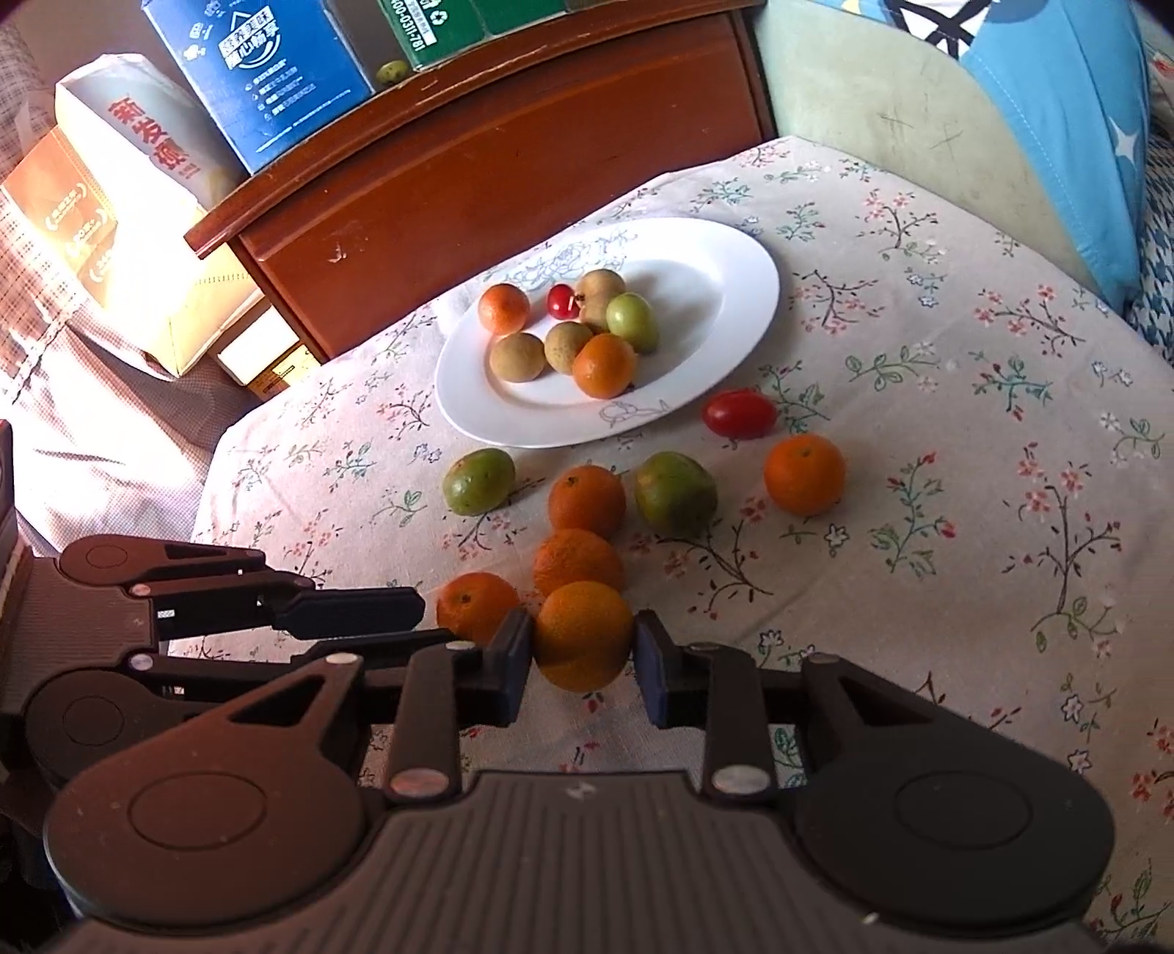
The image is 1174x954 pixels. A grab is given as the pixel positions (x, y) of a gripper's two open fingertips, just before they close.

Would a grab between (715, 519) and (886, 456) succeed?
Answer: No

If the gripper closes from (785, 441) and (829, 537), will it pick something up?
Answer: Yes

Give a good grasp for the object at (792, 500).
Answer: [[748, 501], [857, 461]]

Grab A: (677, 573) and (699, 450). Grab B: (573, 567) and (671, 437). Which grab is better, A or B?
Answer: A

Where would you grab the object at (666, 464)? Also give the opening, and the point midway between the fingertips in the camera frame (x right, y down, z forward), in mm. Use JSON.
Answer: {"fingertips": [[620, 536], [743, 481]], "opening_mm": 52, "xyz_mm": [39, 6, 206]}

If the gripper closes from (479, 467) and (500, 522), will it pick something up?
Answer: Yes

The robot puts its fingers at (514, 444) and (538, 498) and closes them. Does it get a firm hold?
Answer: No

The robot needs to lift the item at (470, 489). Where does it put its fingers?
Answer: [[436, 511], [546, 479]]

